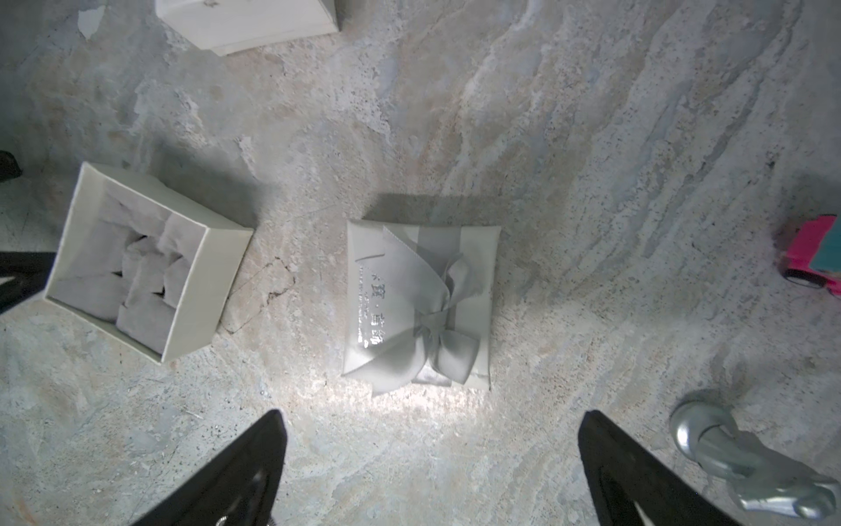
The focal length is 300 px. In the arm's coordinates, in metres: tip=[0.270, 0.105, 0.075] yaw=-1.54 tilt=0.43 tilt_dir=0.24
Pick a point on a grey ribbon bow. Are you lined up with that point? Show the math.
Grey ribbon bow: pixel (430, 291)
Spot straight below the gripper: (438, 372)
Gap right in the image ≈ -0.004 m
Gap up in the image ≈ 0.035 m
Image right, in the arm's axes = (cos(yaw), sin(yaw)) = (cos(-1.54), sin(-1.54)) = (0.031, -1.000)
Image up, in the arm's axes = (-sin(yaw), cos(yaw)) = (1.000, 0.031)
Move = gap right × image right + gap up × image up = -0.004 × (0.031, -1.000) + 0.035 × (1.000, 0.031) = (0.035, 0.005) m
Target = tip + move = (0.270, 0.105) + (0.035, 0.005) = (0.305, 0.110) m
Length of the move = √(0.035² + 0.005²) = 0.035 m
Lined up (within 0.02 m)? 0.035 ≥ 0.02, so no
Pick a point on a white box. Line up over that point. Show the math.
White box: pixel (226, 238)
Spot straight below the gripper: (438, 372)
Gap right in the image ≈ -0.117 m
Gap up in the image ≈ 0.058 m
Image right, in the arm's axes = (cos(yaw), sin(yaw)) = (cos(-1.54), sin(-1.54)) = (0.031, -1.000)
Image up, in the arm's axes = (-sin(yaw), cos(yaw)) = (1.000, 0.031)
Move = gap right × image right + gap up × image up = -0.117 × (0.031, -1.000) + 0.058 × (1.000, 0.031) = (0.054, 0.119) m
Target = tip + move = (0.270, 0.105) + (0.054, 0.119) = (0.324, 0.224) m
Length of the move = √(0.054² + 0.119²) = 0.131 m
Lined up to begin with (within 0.02 m)? 0.131 ≥ 0.02, so no
